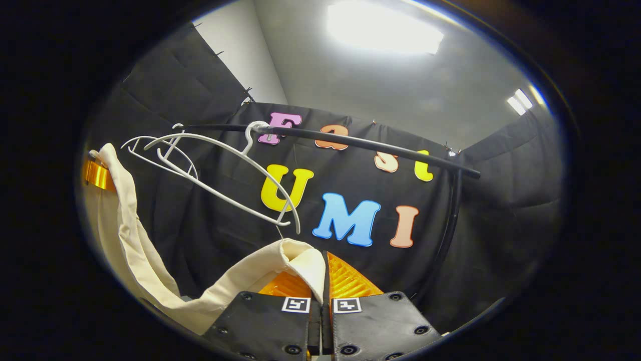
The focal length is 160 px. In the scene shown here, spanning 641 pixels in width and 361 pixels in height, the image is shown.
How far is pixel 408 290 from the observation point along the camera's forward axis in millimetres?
697

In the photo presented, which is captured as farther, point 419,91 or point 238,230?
point 419,91

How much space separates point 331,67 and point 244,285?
2.646 metres

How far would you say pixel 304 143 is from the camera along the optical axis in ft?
3.489

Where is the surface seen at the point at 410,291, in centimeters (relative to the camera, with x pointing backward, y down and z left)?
(-68.9, 78.2, -56.9)

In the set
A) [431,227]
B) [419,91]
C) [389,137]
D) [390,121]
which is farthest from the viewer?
[390,121]

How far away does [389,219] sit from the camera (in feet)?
2.869

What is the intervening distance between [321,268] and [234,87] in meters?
1.651

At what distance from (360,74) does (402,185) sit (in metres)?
1.973

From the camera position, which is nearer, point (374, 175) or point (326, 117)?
point (374, 175)

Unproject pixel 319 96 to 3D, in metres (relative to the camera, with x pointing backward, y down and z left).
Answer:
(-2.421, -1.748, 0.049)

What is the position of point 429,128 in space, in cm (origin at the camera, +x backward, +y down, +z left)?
(-215.5, -109.8, -186.1)

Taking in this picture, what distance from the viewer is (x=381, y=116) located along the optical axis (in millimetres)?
2415

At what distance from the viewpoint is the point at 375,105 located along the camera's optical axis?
222.0 cm

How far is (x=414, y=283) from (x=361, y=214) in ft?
2.172

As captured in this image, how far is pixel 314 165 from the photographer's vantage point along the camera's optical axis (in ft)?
3.287

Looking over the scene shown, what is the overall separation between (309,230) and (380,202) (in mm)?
457

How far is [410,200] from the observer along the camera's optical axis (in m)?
0.908

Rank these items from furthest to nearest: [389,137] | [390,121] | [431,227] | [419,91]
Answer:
1. [390,121]
2. [419,91]
3. [389,137]
4. [431,227]

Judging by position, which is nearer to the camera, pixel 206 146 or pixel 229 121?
pixel 206 146

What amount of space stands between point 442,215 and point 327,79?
2509 mm

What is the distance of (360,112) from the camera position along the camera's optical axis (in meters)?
2.493

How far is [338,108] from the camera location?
2558mm
